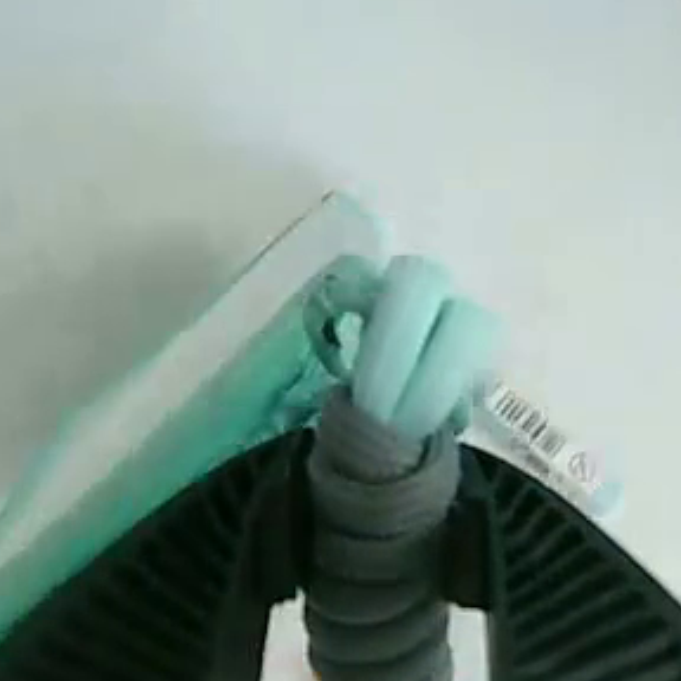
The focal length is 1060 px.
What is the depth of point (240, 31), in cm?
43.8
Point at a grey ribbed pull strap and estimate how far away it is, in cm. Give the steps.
Position in the image: (384, 488)
Edge pixels: (313, 561), (436, 564)
Size in the image = √((436 - 313)² + (564 - 561)²) = 123 px
Real size ≈ 1.5 cm
Depth = focal length × real size / size in the image = 1060 × 1.5 / 123 = 12.9 cm
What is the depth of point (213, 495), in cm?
12.1
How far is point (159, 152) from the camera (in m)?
0.408
